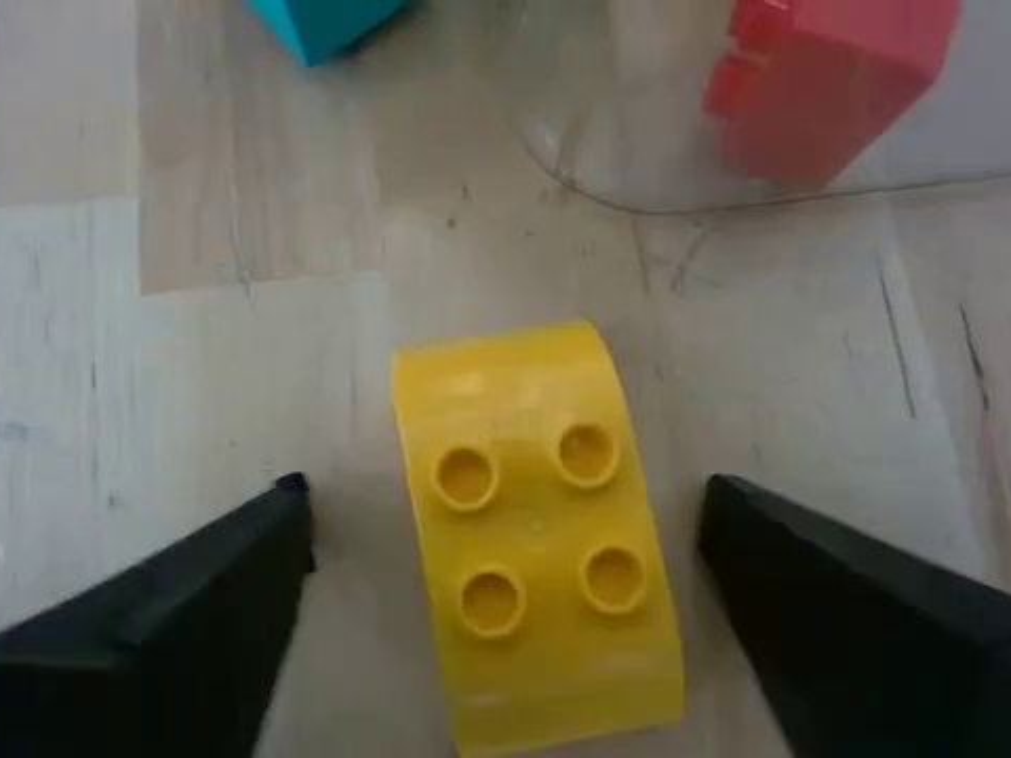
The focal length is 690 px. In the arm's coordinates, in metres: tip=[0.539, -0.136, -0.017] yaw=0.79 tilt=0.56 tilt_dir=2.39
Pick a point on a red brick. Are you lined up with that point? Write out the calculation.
Red brick: at (828, 74)
Going straight down, the gripper lands at: (513, 504)
Error right in the picture ≈ 0.043 m
Error up in the picture ≈ 0.057 m
Picture right, in the arm's axes = (cos(yaw), sin(yaw)) = (cos(0.79), sin(0.79)) = (0.704, 0.710)
Picture up, in the arm's axes = (-sin(yaw), cos(yaw)) = (-0.710, 0.704)
Move = error right × picture right + error up × picture up = 0.043 × (0.704, 0.710) + 0.057 × (-0.710, 0.704) = (-0.010, 0.071) m
New position = tip + move = (0.539, -0.136) + (-0.010, 0.071) = (0.529, -0.065) m
Distance to move = √((-0.010)² + 0.071²) = 0.072 m
Lined up (within 0.02 m)? 0.072 ≥ 0.02, so no
